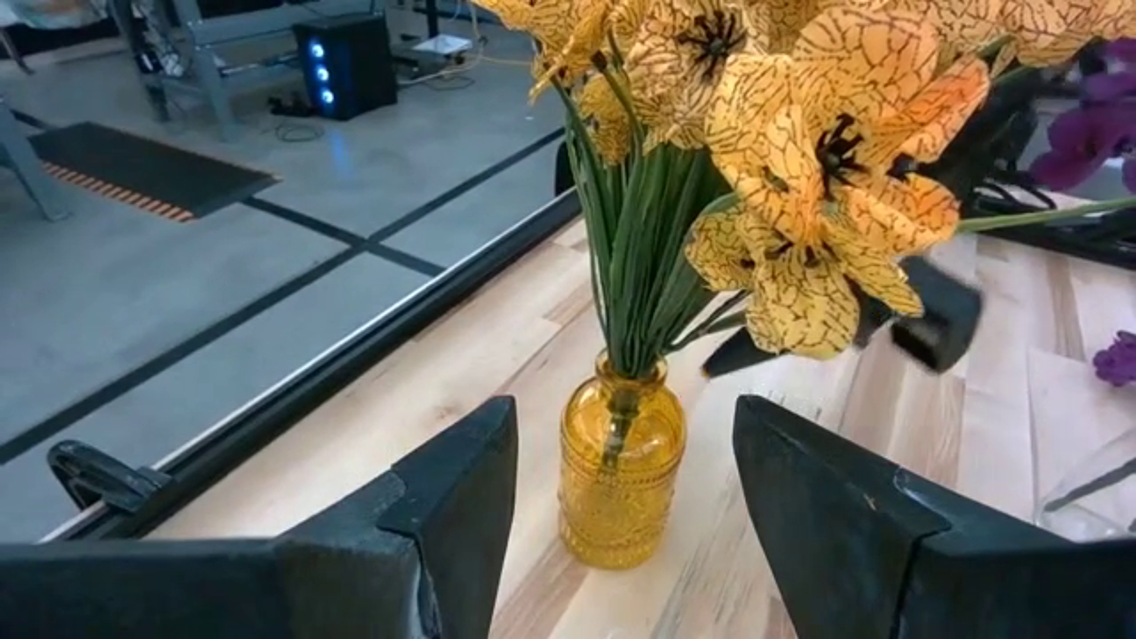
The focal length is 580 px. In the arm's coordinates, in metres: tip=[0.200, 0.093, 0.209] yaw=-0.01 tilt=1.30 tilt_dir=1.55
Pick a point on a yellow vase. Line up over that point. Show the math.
Yellow vase: pixel (620, 464)
Spot straight below the gripper: below the image
Gap right in the image ≈ 0.017 m
Gap up in the image ≈ 0.102 m
Image right, in the arm's axes = (cos(yaw), sin(yaw)) = (cos(-0.01), sin(-0.01)) = (1.000, -0.010)
Image up, in the arm's axes = (-sin(yaw), cos(yaw)) = (0.010, 1.000)
Move = gap right × image right + gap up × image up = 0.017 × (1.000, -0.010) + 0.102 × (0.010, 1.000) = (0.018, 0.102) m
New position = tip + move = (0.200, 0.093) + (0.018, 0.102) = (0.218, 0.195) m
Length of the move = √(0.018² + 0.102²) = 0.104 m
Lined up already (within 0.02 m)? 0.104 ≥ 0.02, so no
